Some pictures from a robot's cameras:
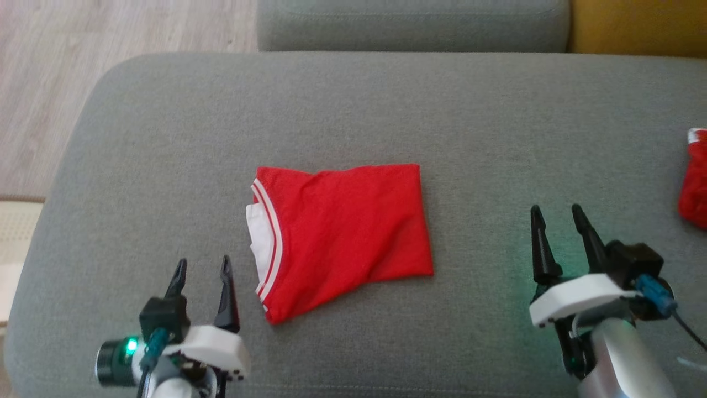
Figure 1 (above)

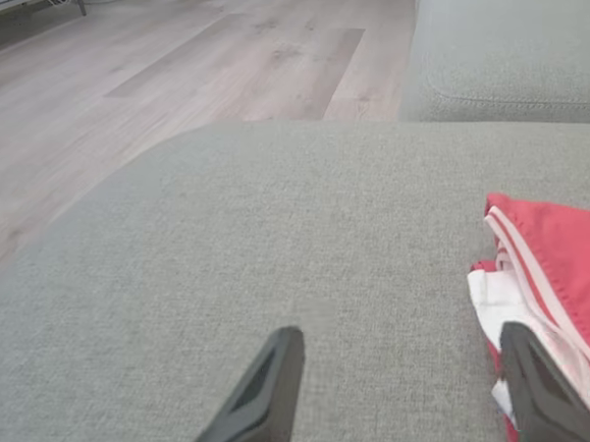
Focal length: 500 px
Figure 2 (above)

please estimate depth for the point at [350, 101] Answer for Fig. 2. 1.59 m
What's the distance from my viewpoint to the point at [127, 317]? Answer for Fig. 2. 0.25 m
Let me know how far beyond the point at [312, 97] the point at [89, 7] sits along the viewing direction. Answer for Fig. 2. 1.47 m
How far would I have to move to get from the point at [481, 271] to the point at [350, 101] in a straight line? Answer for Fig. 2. 1.44 m
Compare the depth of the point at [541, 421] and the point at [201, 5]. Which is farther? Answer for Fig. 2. the point at [201, 5]
